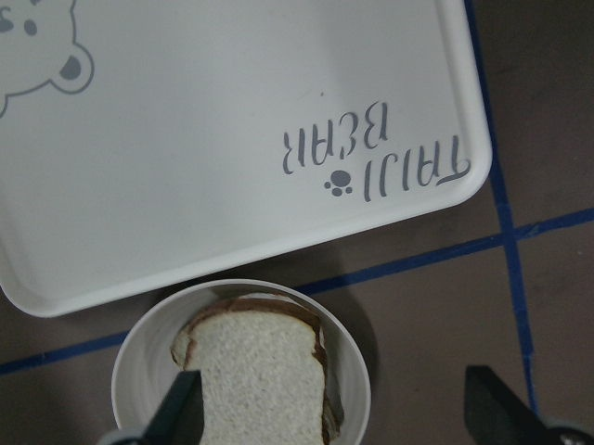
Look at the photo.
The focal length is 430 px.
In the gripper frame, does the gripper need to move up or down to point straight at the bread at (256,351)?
Down.
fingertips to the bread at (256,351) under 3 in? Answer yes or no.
No.
